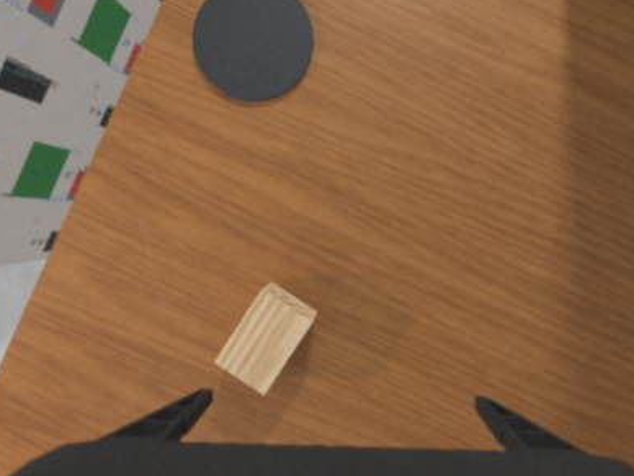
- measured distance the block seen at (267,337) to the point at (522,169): 225 mm
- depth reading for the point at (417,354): 357 mm
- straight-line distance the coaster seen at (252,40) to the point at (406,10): 116 mm
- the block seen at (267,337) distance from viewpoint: 325 mm
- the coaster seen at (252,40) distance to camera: 351 mm
